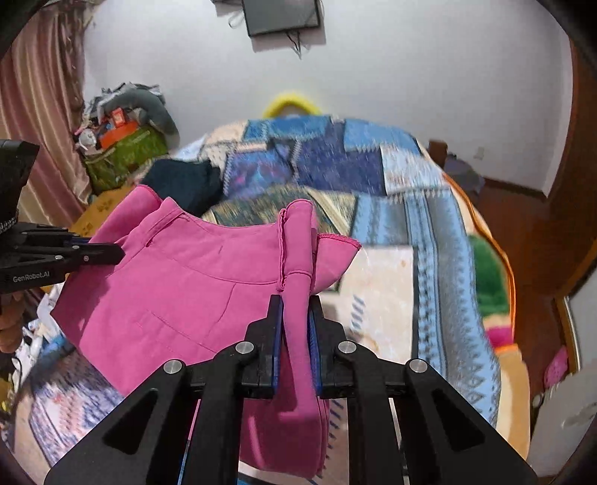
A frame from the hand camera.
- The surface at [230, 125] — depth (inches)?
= 26.7
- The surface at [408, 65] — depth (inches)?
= 35.3
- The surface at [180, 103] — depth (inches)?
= 49.1
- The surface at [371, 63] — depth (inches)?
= 37.2
